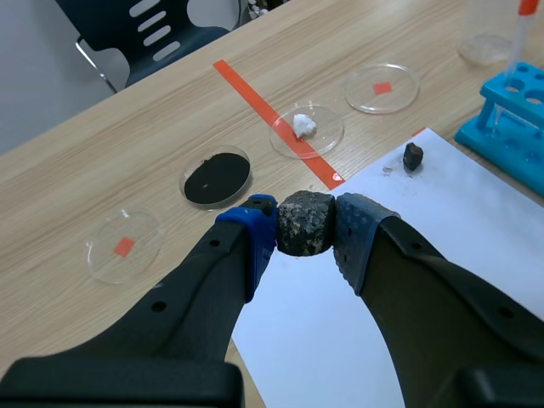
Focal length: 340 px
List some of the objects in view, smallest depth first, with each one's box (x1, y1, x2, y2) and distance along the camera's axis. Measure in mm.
- test tube: [493, 0, 539, 134]; 260 mm
- white paper sheet: [233, 129, 544, 408]; 283 mm
- blue test tube rack: [455, 62, 544, 195]; 338 mm
- small black rock: [403, 143, 423, 171]; 341 mm
- clear petri dish: [86, 209, 163, 284]; 379 mm
- clear plastic jar: [458, 0, 519, 65]; 391 mm
- petri dish with black powder: [179, 146, 252, 210]; 398 mm
- white cotton ball: [293, 114, 317, 139]; 403 mm
- clear petri dish: [269, 103, 344, 159]; 412 mm
- clear petri dish: [344, 63, 420, 114]; 429 mm
- dark blue chair: [56, 0, 229, 93]; 1118 mm

